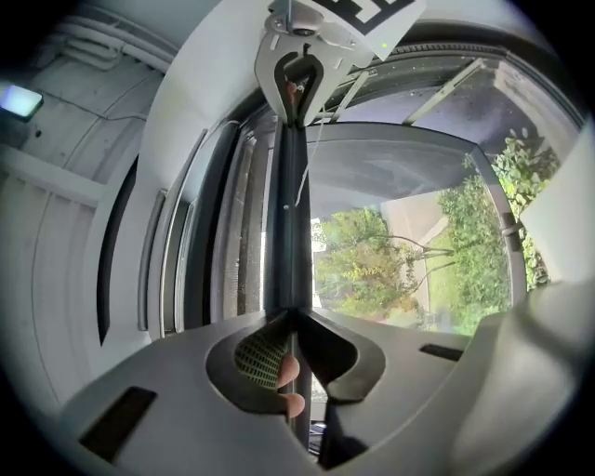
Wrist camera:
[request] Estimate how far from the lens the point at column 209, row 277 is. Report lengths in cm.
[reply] 20.1 cm.
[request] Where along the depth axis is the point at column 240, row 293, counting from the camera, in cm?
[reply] 23.1 cm.
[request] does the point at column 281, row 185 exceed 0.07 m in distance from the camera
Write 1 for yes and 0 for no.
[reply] 1
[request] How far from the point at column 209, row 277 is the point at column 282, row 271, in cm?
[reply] 15.5 cm.
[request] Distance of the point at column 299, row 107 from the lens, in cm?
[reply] 14.1 cm.
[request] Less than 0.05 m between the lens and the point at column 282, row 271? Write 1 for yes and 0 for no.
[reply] 0
